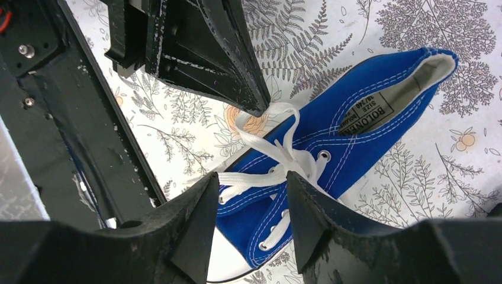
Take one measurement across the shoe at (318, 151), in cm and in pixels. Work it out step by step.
Real size ~ 8.2 cm
Edge pixels: (274, 102), (349, 186)
Size in the image = sqrt((349 - 274)**2 + (186 - 102)**2) = 113 px
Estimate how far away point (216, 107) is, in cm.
25.1
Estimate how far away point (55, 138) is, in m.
0.279
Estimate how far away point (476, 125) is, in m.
0.213
